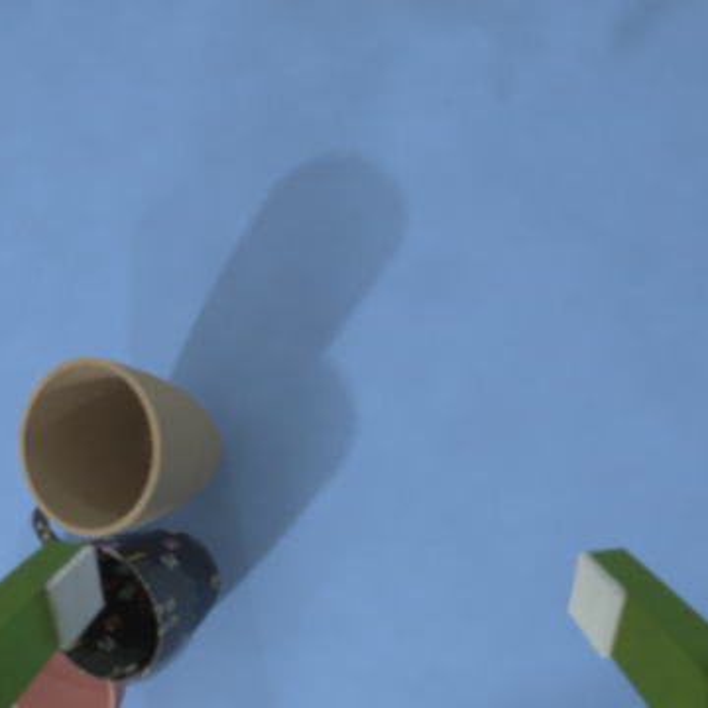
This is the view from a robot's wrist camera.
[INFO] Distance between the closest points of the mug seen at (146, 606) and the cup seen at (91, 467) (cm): 0.8
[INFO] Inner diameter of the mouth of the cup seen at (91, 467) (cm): 7.5
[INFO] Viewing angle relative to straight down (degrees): 12
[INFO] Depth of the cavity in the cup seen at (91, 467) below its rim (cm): 10.0
